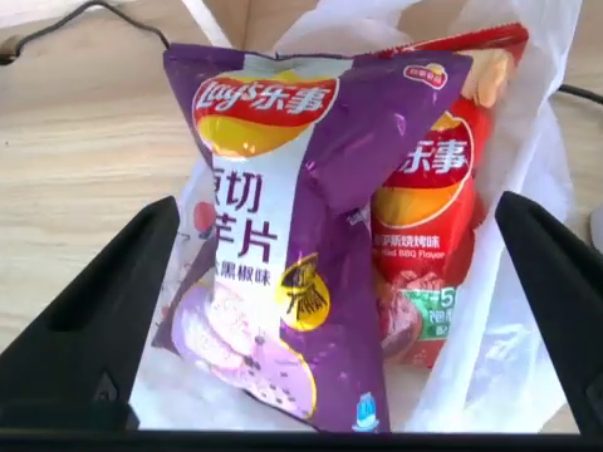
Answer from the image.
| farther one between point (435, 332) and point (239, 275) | point (435, 332) |
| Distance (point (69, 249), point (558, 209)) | 43.4 cm |
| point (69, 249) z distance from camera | 41.1 cm |
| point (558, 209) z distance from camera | 28.2 cm |
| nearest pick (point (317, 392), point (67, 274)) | point (317, 392) |
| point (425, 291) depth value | 21.5 cm |
